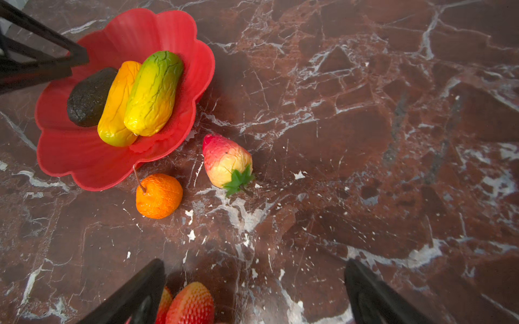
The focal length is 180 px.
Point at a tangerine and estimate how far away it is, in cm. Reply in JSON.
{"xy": [159, 199], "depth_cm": 19.8}
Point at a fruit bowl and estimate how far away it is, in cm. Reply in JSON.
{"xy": [73, 152], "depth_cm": 24.2}
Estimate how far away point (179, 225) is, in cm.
22.3
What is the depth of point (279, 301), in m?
0.183
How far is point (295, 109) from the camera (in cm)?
23.9
